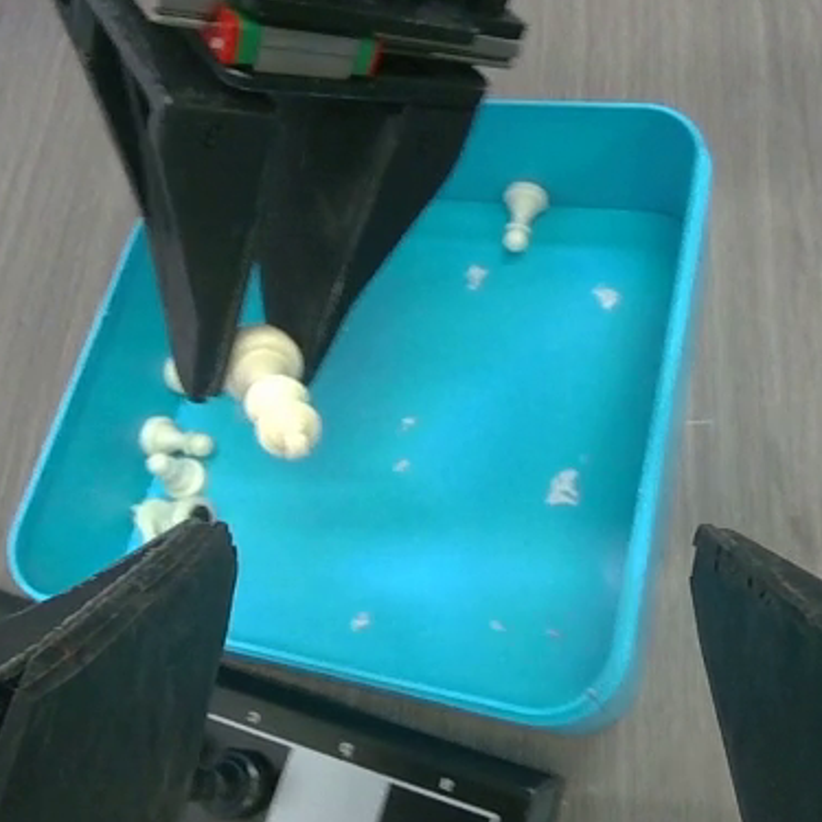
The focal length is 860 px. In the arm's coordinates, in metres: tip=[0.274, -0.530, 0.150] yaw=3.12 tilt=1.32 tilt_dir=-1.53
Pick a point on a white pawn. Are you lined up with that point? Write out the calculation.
White pawn: at (527, 200)
Going straight down, the gripper lands at: (572, 670)
Gap right in the picture ≈ -0.006 m
Gap up in the picture ≈ 0.163 m
Picture right, in the arm's axes = (cos(yaw), sin(yaw)) = (cos(3.12), sin(3.12)) = (-1.000, 0.022)
Picture up, in the arm's axes = (-sin(yaw), cos(yaw)) = (-0.022, -1.000)
Move = gap right · picture right + gap up · picture up = -0.006 · (-1.000, 0.022) + 0.163 · (-0.022, -1.000) = (0.002, -0.163) m
Goal = tip + move = (0.274, -0.530) + (0.002, -0.163) = (0.276, -0.693) m
Length of the move = √(0.002² + (-0.163)²) = 0.163 m
Lined up (within 0.02 m)? 0.163 ≥ 0.02, so no
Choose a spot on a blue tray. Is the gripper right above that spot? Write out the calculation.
Blue tray: at (415, 562)
Going straight down, the gripper lands at: (572, 670)
Gap right in the picture ≈ -0.050 m
Gap up in the picture ≈ 0.037 m
Picture right, in the arm's axes = (cos(yaw), sin(yaw)) = (cos(3.12), sin(3.12)) = (-1.000, 0.022)
Picture up, in the arm's axes = (-sin(yaw), cos(yaw)) = (-0.022, -1.000)
Move = gap right · picture right + gap up · picture up = -0.050 · (-1.000, 0.022) + 0.037 · (-0.022, -1.000) = (0.049, -0.038) m
Goal = tip + move = (0.274, -0.530) + (0.049, -0.038) = (0.323, -0.568) m
Length of the move = √(0.049² + (-0.038)²) = 0.062 m
Lined up (within 0.02 m)? 0.062 ≥ 0.02, so no
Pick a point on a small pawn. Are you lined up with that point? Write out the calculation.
Small pawn: at (161, 437)
Going straight down, the gripper lands at: (572, 670)
Gap right in the picture ≈ -0.140 m
Gap up in the picture ≈ 0.084 m
Picture right, in the arm's axes = (cos(yaw), sin(yaw)) = (cos(3.12), sin(3.12)) = (-1.000, 0.022)
Picture up, in the arm's axes = (-sin(yaw), cos(yaw)) = (-0.022, -1.000)
Move = gap right · picture right + gap up · picture up = -0.140 · (-1.000, 0.022) + 0.084 · (-0.022, -1.000) = (0.138, -0.087) m
Goal = tip + move = (0.274, -0.530) + (0.138, -0.087) = (0.412, -0.617) m
Length of the move = √(0.138² + (-0.087)²) = 0.163 m
Lined up (within 0.02 m)? 0.163 ≥ 0.02, so no
